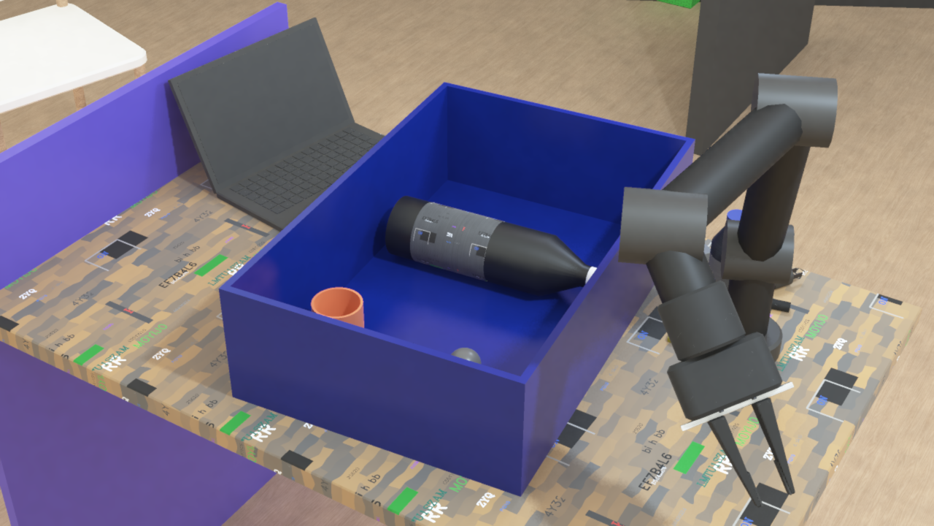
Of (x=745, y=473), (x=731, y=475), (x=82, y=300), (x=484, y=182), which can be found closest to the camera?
(x=745, y=473)

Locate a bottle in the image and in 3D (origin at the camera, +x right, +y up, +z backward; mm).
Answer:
(483, 248), at (23, 21, -1815)

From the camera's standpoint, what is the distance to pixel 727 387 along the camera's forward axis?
1275mm

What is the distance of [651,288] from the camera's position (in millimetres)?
1860

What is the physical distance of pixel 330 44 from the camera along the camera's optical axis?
4300 mm

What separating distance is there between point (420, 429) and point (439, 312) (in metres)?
0.30

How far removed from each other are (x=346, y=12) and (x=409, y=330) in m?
2.91

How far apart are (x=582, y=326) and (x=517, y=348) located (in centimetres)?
18.5

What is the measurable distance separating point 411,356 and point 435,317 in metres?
0.32

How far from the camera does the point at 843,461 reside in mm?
2699

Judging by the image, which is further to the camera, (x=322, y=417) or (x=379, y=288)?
(x=379, y=288)

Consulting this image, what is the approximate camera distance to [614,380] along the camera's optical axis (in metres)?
1.70

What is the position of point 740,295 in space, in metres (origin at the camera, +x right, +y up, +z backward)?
(0.348, -0.041, -1.673)

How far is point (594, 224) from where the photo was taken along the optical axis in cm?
199.3

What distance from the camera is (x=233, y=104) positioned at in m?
2.07

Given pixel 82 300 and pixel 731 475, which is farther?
pixel 82 300

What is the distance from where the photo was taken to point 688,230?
1272 millimetres

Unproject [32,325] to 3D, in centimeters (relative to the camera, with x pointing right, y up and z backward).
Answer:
(-59.1, -8.5, -178.7)
